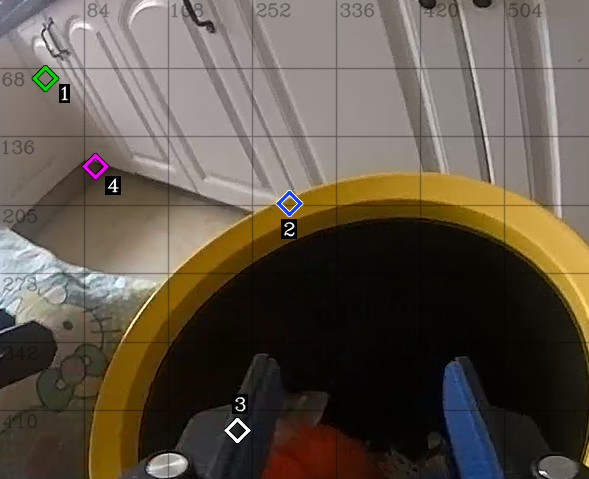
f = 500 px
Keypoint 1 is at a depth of 150 cm.
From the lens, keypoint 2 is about 33 cm away.
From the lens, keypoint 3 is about 9 cm away.
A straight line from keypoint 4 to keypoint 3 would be 192 cm long.
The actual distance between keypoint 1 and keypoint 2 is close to 154 cm.
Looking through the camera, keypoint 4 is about 182 cm away.
